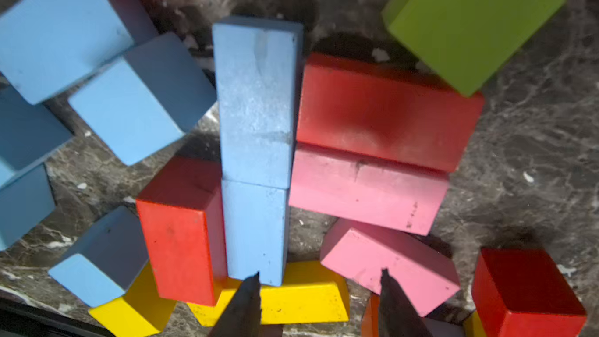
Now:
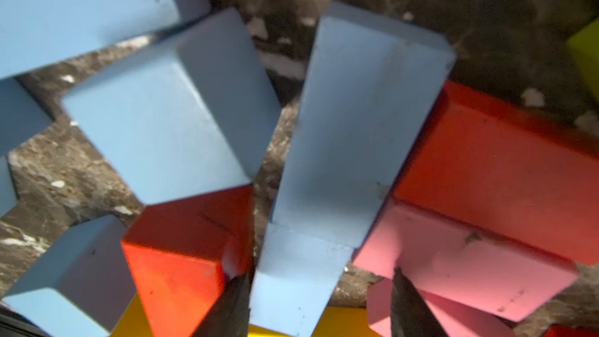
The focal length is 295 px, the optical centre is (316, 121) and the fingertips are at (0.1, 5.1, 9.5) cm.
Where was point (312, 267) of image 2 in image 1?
[261, 212]
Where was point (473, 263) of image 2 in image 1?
[370, 186]
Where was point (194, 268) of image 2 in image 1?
[186, 216]
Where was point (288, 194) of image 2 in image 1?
[227, 153]
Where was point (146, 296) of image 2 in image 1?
[151, 245]
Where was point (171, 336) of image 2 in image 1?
[172, 281]
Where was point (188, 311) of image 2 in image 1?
[183, 256]
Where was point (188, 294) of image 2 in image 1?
[182, 240]
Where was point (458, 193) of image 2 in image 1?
[337, 130]
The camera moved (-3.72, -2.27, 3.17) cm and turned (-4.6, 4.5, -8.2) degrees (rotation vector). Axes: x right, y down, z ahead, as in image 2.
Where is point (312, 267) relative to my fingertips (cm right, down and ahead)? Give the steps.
Match in image 1: (261, 212)
Lens distortion: small
Corrected for the turn = (261, 212) rotated by (4.6, -4.5, 8.2) degrees = (227, 178)
Shift in y = 178 - 267 = -89 px
Pixels from centre = 178 - 121 = 57 px
Depth = (focal length * move down - pixels from centre * move ahead) / shift = (295 * (-2.27) - 57 * 3.17) / (-89) = (-669.65 - 180.69) / (-89) = -850.34 / (-89) = 9.6 cm
Right of the camera ~ -0.1 cm
Down from the camera ~ 4.4 cm
Offset = (right, down, depth) - fingertips = (-0.1, 4.4, 9.6) - (0.1, 5.1, 9.5) = (-0.2, -0.7, 0.1) cm
If I closed now, would that point be between the fingertips? yes
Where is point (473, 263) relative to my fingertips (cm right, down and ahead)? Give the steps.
Match in image 1: (370, 186)
Lens distortion: small
Corrected for the turn = (370, 186) rotated by (4.6, -4.5, 8.2) degrees = (338, 166)
Shift in x = 338 - 473 = -135 px
Pixels from centre = 338 - 316 = 22 px
Depth = (focal length * move right - pixels from centre * move ahead) / shift = (295 * (-3.72) - 22 * 3.17) / (-135) = (-1097.4 - 69.74) / (-135) = -1167.14 / (-135) = 8.6 cm
Right of the camera ~ 4.6 cm
Down from the camera ~ 3.9 cm
Offset = (right, down, depth) - fingertips = (4.6, 3.9, 8.6) - (0.1, 5.1, 9.5) = (4.5, -1.2, -0.9) cm
If I closed now, would that point be between the fingertips? maybe
